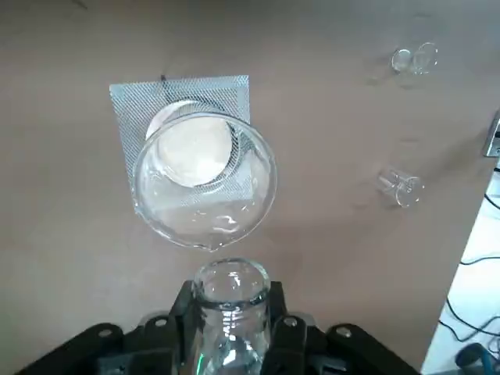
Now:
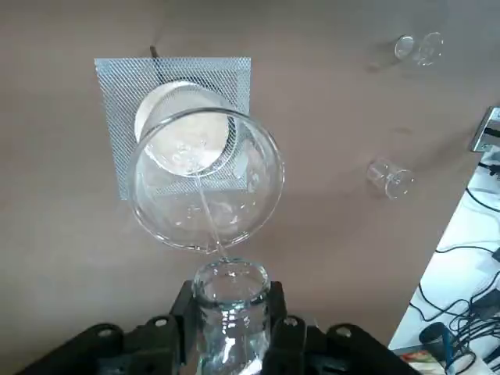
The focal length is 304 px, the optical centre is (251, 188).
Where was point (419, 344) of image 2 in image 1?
[456, 368]
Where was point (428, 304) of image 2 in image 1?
[460, 322]
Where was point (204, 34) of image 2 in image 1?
[209, 61]
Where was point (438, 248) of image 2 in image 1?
[463, 259]
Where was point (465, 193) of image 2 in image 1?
[484, 200]
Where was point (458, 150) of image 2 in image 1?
[471, 156]
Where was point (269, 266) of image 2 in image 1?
[286, 282]
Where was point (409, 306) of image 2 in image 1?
[439, 324]
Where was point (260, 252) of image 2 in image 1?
[275, 268]
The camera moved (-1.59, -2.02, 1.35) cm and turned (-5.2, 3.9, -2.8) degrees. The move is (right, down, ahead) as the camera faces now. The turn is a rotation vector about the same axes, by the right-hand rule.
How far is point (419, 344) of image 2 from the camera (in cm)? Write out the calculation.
Match in image 1: (456, 368)
Lens distortion: small
Without the rotation = (456, 368) rotated by (5.2, -3.9, 2.8) degrees = (411, 335)
Disparity in y = 335 − 344 = -9 px, too small to triangulate
Estimated depth ≈ 85.3 cm
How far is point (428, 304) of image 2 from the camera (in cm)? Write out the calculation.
Match in image 1: (460, 322)
Lens distortion: small
Without the rotation = (460, 322) rotated by (5.2, -3.9, 2.8) degrees = (419, 294)
Disparity in y = 294 − 304 = -10 px
Pixels from centre = 294 − 188 = 106 px
Depth = (focal length × move down − pixels from centre × move ahead) ÷ disparity = (304 × (-2.02) − 106 × 1.35) ÷ (-10) = (-614.08 − 143.1) ÷ (-10) = -757.18 ÷ (-10) = 75.7 cm
